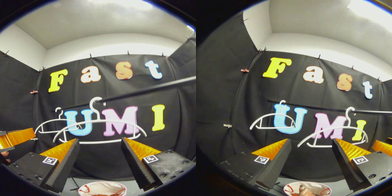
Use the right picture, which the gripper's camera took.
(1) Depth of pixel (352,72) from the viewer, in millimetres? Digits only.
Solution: 886
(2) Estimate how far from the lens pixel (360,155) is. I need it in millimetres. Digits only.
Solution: 61
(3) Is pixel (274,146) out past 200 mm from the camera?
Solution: No.
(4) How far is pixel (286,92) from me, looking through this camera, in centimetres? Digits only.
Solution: 87.8
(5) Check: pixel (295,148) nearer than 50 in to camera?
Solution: Yes.
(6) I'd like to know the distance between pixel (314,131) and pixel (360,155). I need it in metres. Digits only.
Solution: 0.743
